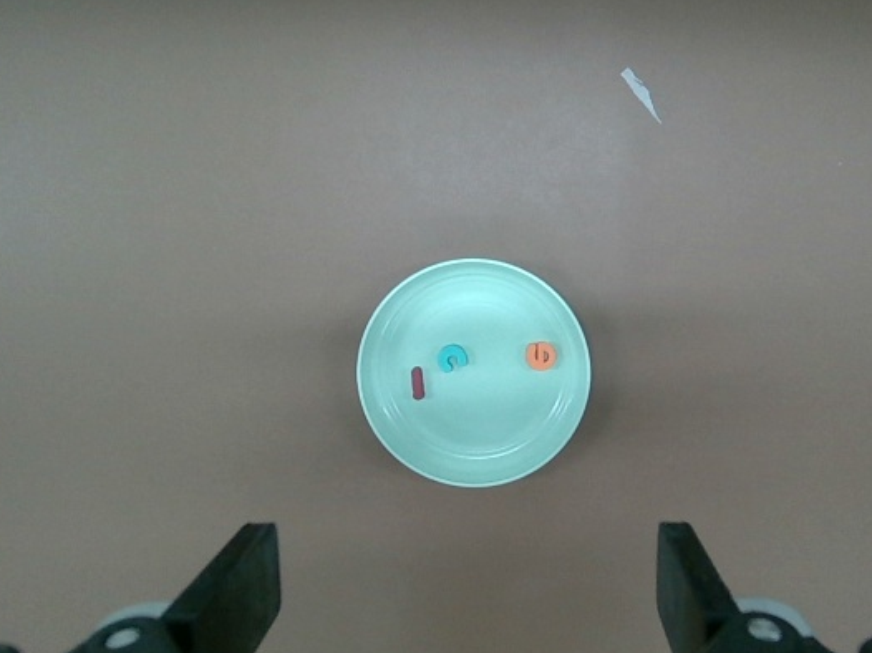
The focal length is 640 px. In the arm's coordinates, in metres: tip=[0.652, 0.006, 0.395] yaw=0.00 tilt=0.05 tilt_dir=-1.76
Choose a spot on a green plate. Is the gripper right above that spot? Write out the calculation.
Green plate: pixel (481, 420)
Spot straight below the gripper: (503, 303)
Gap right in the image ≈ -0.021 m
Gap up in the image ≈ -0.104 m
Image right, in the arm's axes = (cos(yaw), sin(yaw)) = (cos(0.00), sin(0.00)) = (1.000, 0.000)
Image up, in the arm's axes = (-sin(yaw), cos(yaw)) = (0.000, 1.000)
Move = gap right × image right + gap up × image up = -0.021 × (1.000, 0.000) + (-0.104) × (0.000, 1.000) = (-0.021, -0.104) m
New position = tip + move = (0.652, 0.006) + (-0.021, -0.104) = (0.631, -0.098) m
Distance to move = √((-0.021)² + (-0.104)²) = 0.106 m
Lined up (within 0.02 m)? 0.106 ≥ 0.02, so no
